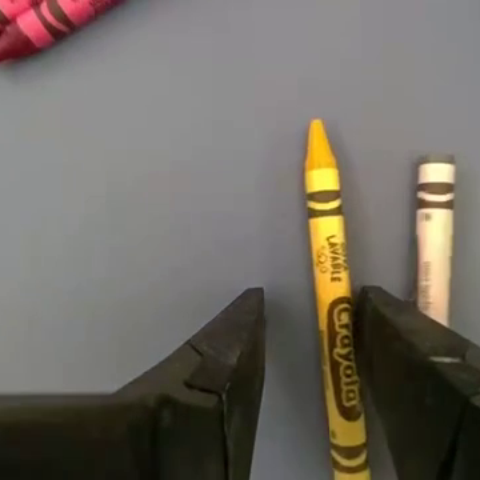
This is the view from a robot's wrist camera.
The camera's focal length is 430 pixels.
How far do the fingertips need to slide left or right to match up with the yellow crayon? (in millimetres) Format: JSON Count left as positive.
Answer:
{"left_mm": -3}
